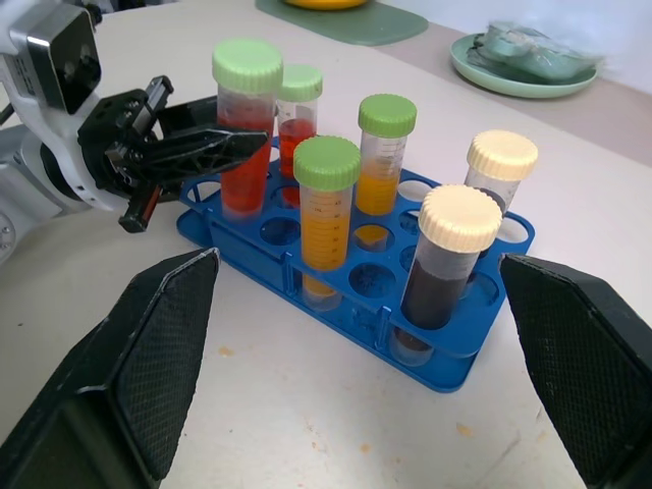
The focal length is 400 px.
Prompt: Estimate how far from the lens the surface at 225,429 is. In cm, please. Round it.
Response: It's about 22 centimeters away.

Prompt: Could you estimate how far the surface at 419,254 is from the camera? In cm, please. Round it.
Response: It's roughly 19 centimeters from the lens.

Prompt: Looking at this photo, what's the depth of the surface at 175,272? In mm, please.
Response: About 77 millimeters from the camera.

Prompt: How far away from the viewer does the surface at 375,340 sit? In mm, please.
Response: That's 249 millimeters.

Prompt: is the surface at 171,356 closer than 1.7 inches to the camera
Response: no

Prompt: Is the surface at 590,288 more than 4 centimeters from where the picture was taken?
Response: yes

